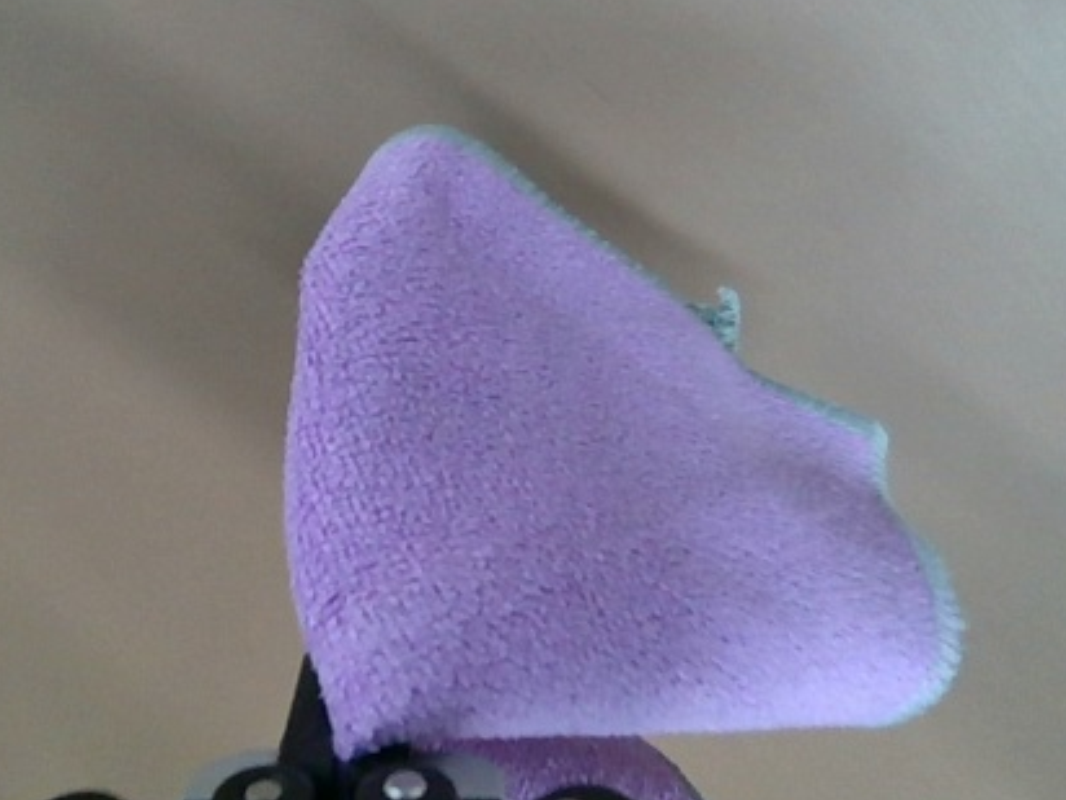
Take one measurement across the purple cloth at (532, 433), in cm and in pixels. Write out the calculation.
True span ≈ 12.3 cm
Edge pixels: (288, 448), (848, 415)
Span in the image = √((848 - 288)² + (448 - 415)²) = 561 px
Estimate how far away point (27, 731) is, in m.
0.583
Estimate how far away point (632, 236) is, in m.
0.378
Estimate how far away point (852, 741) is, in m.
0.399
